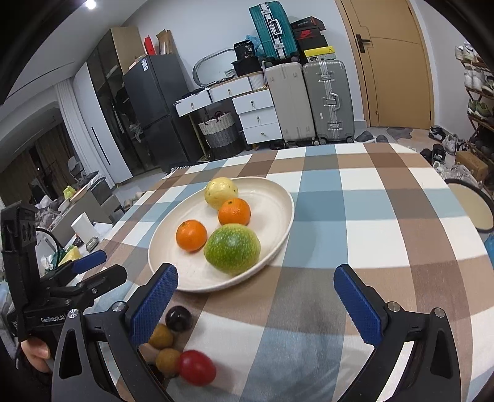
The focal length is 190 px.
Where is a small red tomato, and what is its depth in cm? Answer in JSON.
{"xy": [197, 367], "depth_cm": 10.4}
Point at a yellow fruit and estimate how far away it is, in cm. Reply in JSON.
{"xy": [221, 192], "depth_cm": 26.8}
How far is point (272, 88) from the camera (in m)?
1.367
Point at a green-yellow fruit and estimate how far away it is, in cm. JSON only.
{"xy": [232, 249], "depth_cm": 16.8}
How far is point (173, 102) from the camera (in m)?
1.727
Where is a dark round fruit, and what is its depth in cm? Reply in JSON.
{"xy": [178, 318], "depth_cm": 14.9}
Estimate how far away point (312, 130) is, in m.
1.542
